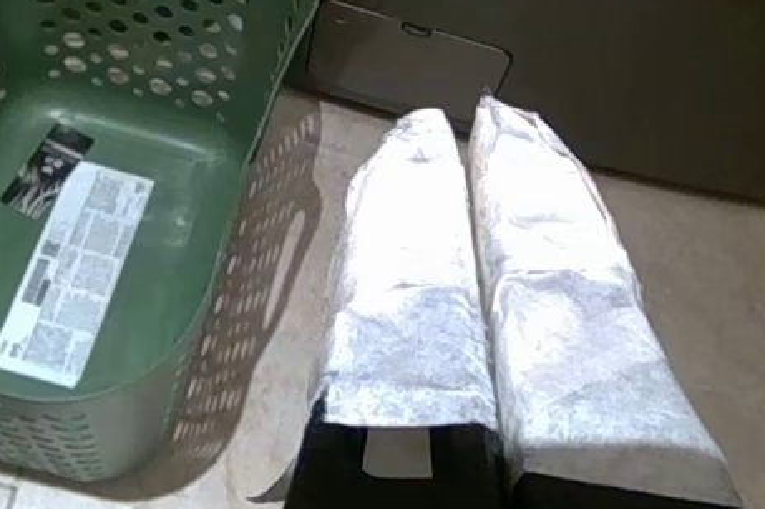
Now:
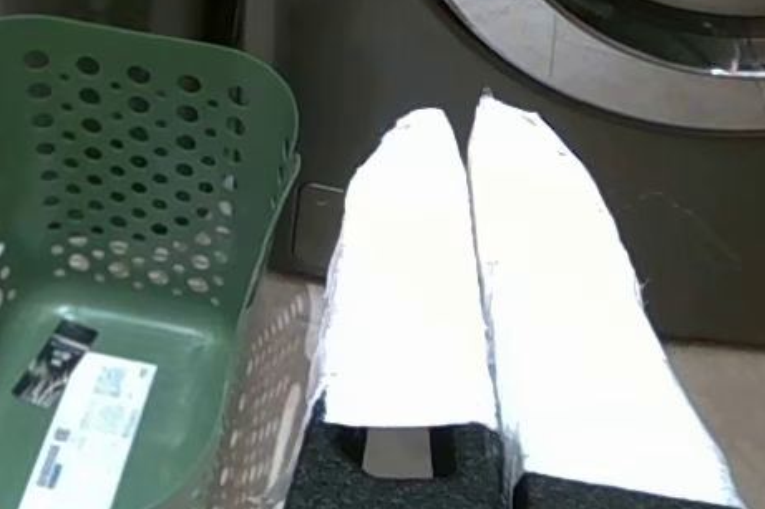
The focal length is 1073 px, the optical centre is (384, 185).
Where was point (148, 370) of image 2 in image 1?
[145, 185]
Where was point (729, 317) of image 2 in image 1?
out of view
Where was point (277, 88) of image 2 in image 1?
out of view
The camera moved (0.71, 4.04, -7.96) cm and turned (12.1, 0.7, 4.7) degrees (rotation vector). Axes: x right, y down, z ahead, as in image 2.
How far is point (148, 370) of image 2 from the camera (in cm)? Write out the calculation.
In image 1: (145, 185)
Lens distortion: small
Without the rotation = (145, 185) rotated by (-12.1, -0.7, -4.7) degrees = (135, 436)
Disparity in y = 436 - 370 = 66 px
Pixels from centre = 436 - 185 = 251 px
Depth = (focal length * move down - pixels from centre * move ahead) / disparity = (1073 * 4.04 - 251 * (-7.96)) / 66 = (4334.92 - (-1997.96)) / 66 = 6332.88 / 66 = 96.0 cm
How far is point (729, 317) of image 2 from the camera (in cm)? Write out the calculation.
In image 1: out of view, so can't triangulate
Depth ~ 103.0 cm
